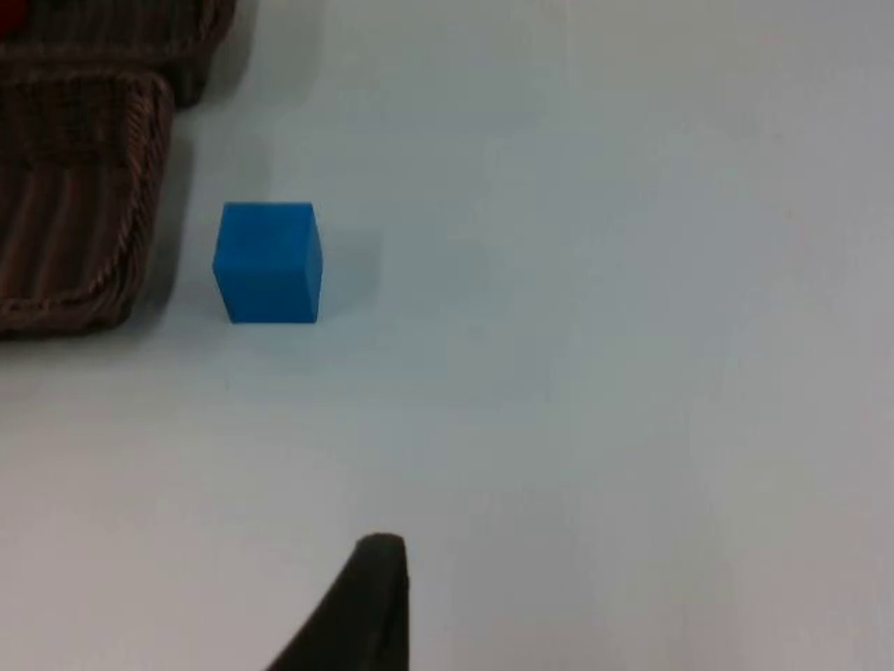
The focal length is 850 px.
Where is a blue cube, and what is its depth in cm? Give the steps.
Pixel: (268, 257)
Endpoints: (268, 204), (268, 322)
Size in pixels = 322 - 204 = 118 px
Real size ≈ 6.5 cm
Distance from the camera = focal length · real size / size in pixels = 850 · 6.5 / 118 = 46.8 cm
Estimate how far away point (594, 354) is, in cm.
47.4
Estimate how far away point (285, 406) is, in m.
0.454
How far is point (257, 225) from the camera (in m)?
0.464
